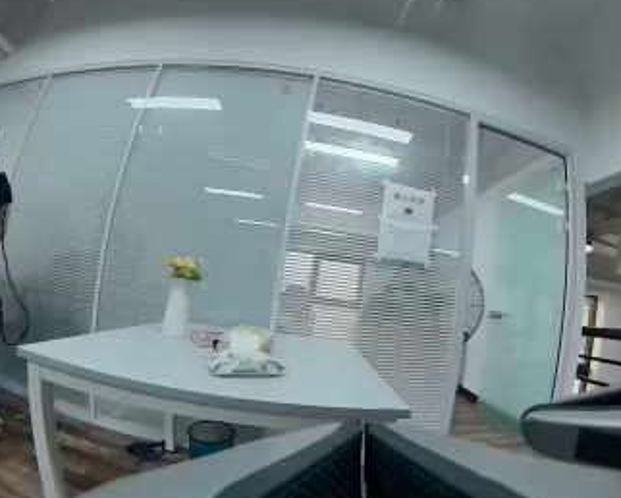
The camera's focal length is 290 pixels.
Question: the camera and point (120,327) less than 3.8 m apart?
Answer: yes

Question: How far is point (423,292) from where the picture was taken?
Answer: 1.64 m

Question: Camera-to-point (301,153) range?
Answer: 1.78 m

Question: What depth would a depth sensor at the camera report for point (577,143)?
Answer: 1.86 m

